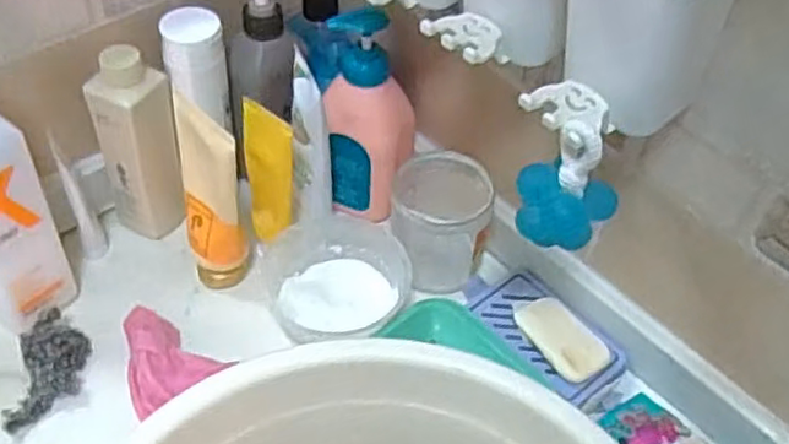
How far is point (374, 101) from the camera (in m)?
0.65
